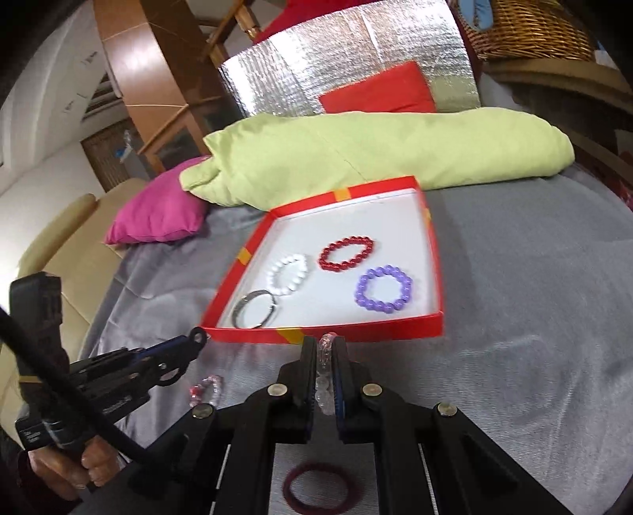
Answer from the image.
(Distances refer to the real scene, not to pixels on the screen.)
the spot at pixel (152, 117) ↔ the spot at pixel (380, 253) distance	119.8 cm
the spot at pixel (136, 164) minus the spot at pixel (342, 296) depth	275.7 cm
true distance the spot at pixel (267, 259) to the spot at pixel (136, 164)	457.7 cm
the spot at pixel (380, 253) depth estimate	27.1 cm
distance camera to the spot at pixel (152, 117)	73.1 cm
